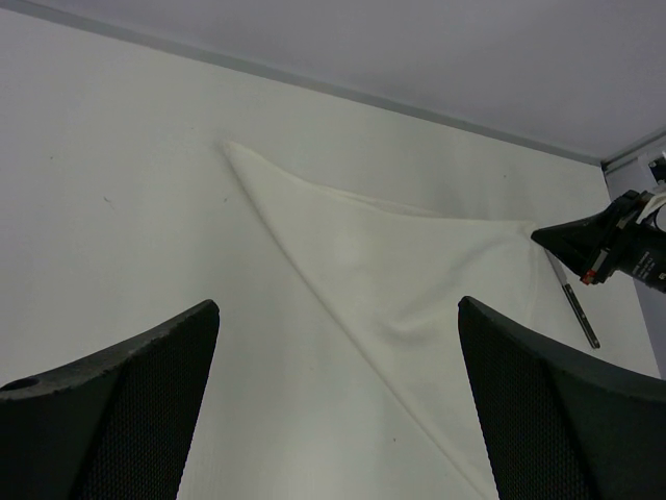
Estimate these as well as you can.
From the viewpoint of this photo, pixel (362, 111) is 64.7 centimeters away.
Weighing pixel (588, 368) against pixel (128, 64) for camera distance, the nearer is pixel (588, 368).
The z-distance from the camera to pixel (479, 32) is 56.7 centimeters.
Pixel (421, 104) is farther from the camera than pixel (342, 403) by 22.1 centimeters.
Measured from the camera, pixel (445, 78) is 65.0 centimeters away.
